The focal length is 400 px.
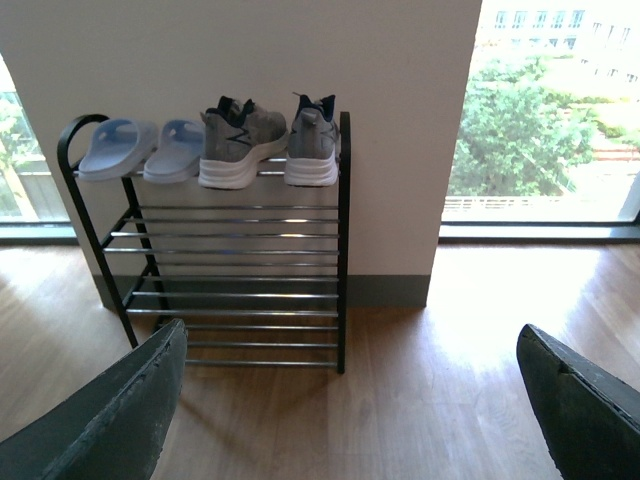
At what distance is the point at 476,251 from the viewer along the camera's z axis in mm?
1366

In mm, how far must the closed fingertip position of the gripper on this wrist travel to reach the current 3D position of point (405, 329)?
1010

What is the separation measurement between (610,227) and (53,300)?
6.148 feet

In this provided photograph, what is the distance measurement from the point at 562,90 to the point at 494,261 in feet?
1.817

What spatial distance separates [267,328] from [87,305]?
0.554m

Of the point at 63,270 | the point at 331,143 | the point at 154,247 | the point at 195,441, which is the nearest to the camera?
the point at 331,143

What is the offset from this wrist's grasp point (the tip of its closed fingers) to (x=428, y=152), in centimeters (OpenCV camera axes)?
(22.5, -22.1, 75.5)

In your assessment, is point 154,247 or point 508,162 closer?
point 154,247

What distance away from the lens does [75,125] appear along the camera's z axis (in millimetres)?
667

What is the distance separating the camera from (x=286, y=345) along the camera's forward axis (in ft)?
3.253

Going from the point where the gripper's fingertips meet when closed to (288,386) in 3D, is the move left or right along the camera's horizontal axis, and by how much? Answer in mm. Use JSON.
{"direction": "left", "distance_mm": 81}

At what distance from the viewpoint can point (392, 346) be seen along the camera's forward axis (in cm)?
101.5

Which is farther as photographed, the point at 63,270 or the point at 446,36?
the point at 63,270

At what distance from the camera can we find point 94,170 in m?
0.646

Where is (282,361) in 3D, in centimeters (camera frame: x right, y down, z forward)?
(-9.2, 28.6, 97.5)

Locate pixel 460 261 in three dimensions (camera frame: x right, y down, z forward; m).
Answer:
(0.465, 0.056, 1.318)

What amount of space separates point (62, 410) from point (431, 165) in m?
0.882

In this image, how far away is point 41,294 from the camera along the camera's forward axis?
1193mm

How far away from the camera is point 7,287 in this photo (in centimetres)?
122.3

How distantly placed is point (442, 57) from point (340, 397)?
2.414ft

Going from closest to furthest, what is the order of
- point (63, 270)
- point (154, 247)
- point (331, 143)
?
point (331, 143), point (154, 247), point (63, 270)

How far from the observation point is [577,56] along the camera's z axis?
1119mm

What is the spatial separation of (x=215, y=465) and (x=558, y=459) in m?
0.838

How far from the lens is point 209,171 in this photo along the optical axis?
0.628 metres

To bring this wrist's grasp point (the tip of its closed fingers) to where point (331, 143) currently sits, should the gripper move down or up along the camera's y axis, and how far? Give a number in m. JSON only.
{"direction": "up", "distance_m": 0.181}

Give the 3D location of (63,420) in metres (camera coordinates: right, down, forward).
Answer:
(-0.043, 0.029, 0.065)

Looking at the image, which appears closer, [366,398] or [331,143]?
[331,143]
